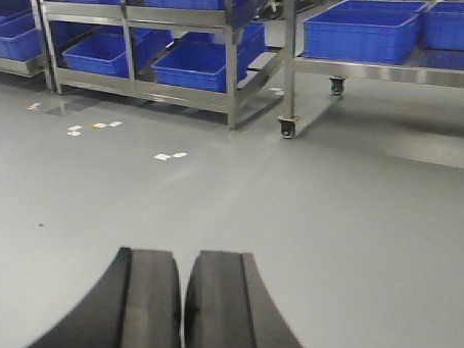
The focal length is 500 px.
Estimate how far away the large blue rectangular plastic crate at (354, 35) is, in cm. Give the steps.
Actual size ≈ 47.1 cm
Edges: (305, 32), (416, 39)
Size in pixels = √((416 − 305)² + (39 − 32)²) = 111 px
Depth = focal length × actual size ÷ size in pixels = 500 × 47.1 ÷ 111 = 212.2 cm
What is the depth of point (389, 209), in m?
1.75
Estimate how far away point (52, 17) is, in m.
2.87
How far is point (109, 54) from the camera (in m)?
3.13
